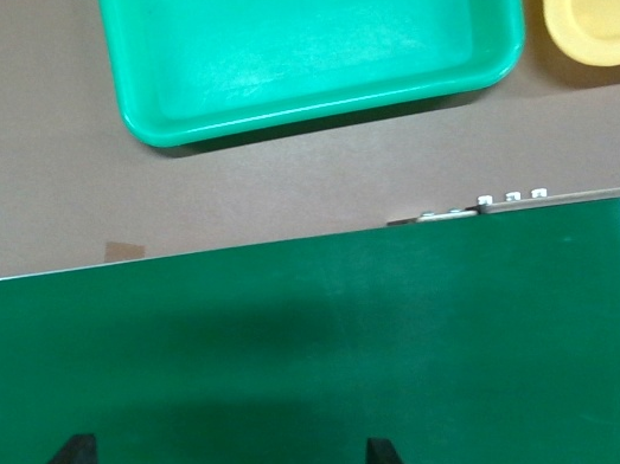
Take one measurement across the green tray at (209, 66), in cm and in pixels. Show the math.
Real span: about 24.5 cm
Edge pixels: (113, 71), (507, 71)
Span in the image = 507 - 113 = 394 px
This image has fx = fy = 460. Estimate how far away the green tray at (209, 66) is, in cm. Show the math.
Distance from the camera = focal length * real span / span in the image = 460 * 24.5 / 394 = 28.6 cm
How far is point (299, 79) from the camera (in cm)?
30.6
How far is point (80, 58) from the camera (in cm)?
31.8
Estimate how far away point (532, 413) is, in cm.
25.2
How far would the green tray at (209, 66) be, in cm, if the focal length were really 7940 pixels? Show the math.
Distance from the camera = focal length * real span / span in the image = 7940 * 24.5 / 394 = 493.7 cm
